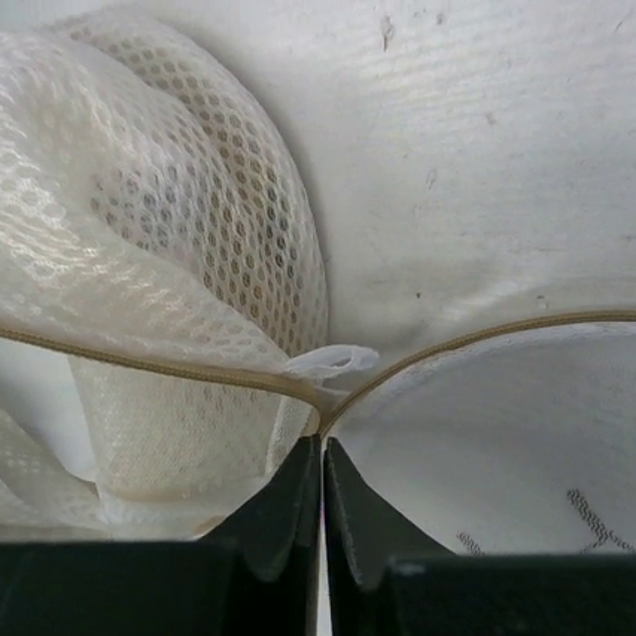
What is the fingertip distance to the tan zip at column 592, row 316 (mm)?
=> 72 millimetres
What's the approach-axis offset to the laundry bag at column 76, row 230 from the fingertips (mm)?
=> 21 millimetres
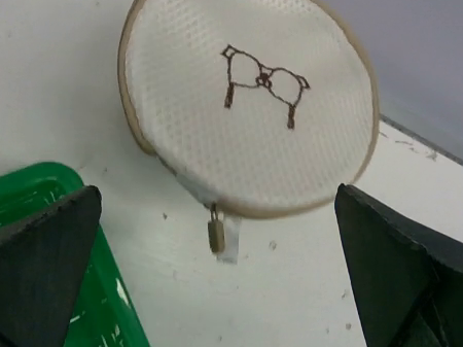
What is the fingertip distance to the green tray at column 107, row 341 (mm)?
=> 158 millimetres
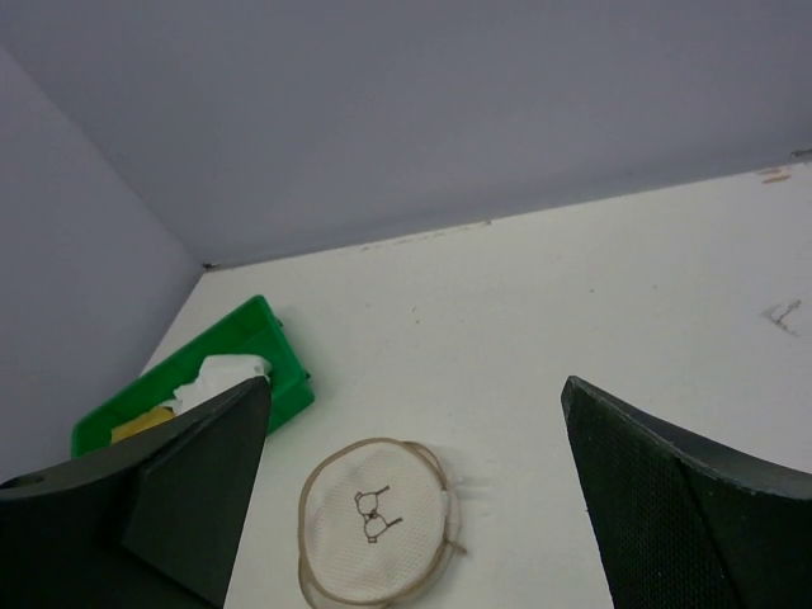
What is the fingertip distance to the small dark bra drawing (mm)?
=> 399 millimetres
